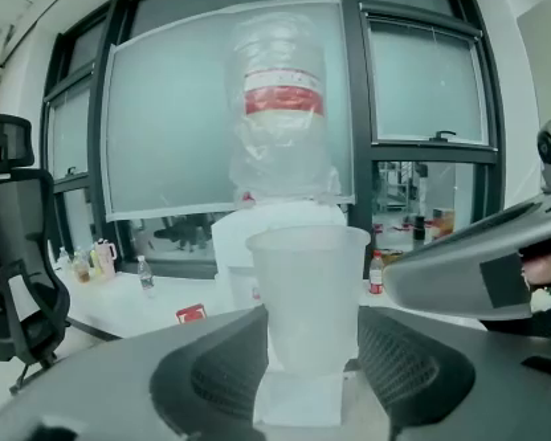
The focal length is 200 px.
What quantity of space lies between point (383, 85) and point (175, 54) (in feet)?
4.027

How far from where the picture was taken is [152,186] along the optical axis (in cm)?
116.3

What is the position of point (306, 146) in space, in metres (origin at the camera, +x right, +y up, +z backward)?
(0.067, 0.168, -0.429)

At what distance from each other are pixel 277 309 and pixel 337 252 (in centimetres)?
4.3

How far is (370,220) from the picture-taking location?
913mm

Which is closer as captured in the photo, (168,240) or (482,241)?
(482,241)

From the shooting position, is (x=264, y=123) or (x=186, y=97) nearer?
(x=264, y=123)

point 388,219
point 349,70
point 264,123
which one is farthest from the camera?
point 388,219

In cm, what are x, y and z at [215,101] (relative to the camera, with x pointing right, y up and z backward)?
(-34.8, 64.2, -99.5)

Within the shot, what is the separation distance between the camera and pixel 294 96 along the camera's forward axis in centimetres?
39.2

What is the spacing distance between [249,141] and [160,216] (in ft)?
3.352

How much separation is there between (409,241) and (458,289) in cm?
152.7

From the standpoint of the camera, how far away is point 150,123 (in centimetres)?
108.0

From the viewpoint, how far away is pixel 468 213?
39.67 inches

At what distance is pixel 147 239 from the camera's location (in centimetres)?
140.4

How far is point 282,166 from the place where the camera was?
436mm

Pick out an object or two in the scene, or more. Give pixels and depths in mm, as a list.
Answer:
- translucent plastic cup (309, 299): 90 mm

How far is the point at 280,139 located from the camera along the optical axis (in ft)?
1.355
